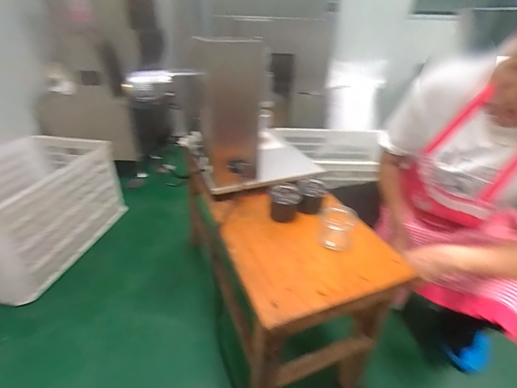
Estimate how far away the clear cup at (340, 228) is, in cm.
56.0
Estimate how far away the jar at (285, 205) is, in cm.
62.1
